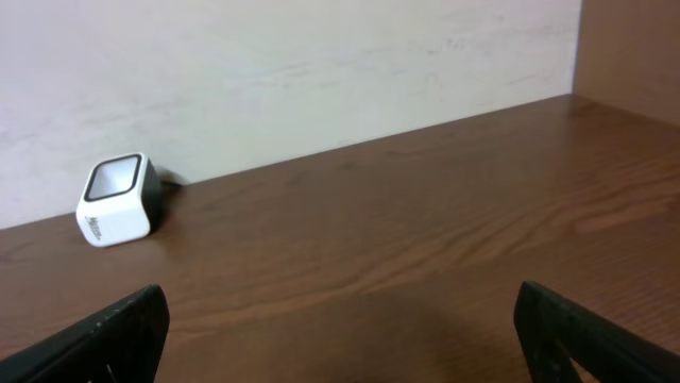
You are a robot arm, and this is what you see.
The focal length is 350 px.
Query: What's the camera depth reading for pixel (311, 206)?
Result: about 470 millimetres
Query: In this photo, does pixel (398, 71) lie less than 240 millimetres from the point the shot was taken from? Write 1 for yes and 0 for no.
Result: 0
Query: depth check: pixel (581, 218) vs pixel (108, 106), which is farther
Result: pixel (108, 106)
